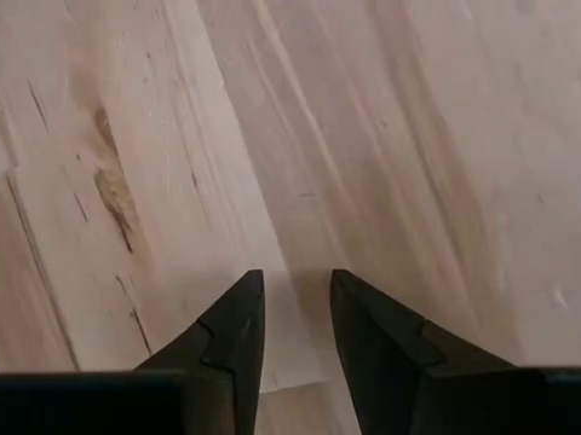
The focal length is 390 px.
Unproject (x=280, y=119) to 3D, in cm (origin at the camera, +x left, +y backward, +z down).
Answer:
(0.3, -11.1, -2.8)

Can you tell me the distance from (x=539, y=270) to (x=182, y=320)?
9.9cm

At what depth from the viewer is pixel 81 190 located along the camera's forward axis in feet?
0.427

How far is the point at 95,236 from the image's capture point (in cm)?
13.0

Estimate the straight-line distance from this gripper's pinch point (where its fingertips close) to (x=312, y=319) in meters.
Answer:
0.011

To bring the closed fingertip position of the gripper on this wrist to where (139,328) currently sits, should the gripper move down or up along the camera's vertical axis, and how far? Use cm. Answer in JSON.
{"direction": "down", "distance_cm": 1.8}

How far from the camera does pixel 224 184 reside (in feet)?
0.381

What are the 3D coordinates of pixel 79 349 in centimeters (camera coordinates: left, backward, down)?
(7.5, -13.4, 4.7)

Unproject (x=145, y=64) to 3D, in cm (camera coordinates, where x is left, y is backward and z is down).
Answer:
(4.6, -12.1, -4.9)

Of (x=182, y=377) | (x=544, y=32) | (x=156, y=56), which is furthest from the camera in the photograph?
(x=156, y=56)

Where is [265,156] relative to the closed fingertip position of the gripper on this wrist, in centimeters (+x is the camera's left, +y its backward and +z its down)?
(1.1, -0.3, -3.6)

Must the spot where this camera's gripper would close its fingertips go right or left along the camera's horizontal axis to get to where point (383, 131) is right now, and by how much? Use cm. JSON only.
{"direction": "right", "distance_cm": 2.1}

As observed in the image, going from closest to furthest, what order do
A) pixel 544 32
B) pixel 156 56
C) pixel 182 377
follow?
1. pixel 182 377
2. pixel 544 32
3. pixel 156 56

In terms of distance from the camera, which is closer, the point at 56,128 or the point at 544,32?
the point at 544,32

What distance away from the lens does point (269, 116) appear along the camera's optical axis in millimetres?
111

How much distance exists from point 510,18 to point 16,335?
0.188m

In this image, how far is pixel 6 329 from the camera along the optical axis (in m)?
0.143

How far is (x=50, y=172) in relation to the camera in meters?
0.134

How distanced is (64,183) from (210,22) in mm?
74

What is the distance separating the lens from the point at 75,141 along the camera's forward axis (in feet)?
0.426

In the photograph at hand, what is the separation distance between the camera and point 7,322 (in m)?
0.143

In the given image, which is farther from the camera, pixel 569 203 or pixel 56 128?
pixel 56 128

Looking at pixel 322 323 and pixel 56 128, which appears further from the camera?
pixel 56 128

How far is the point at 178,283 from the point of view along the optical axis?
0.400ft

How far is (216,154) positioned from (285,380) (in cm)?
7.0

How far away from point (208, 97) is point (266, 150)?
0.98 inches

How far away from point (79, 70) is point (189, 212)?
0.064 m
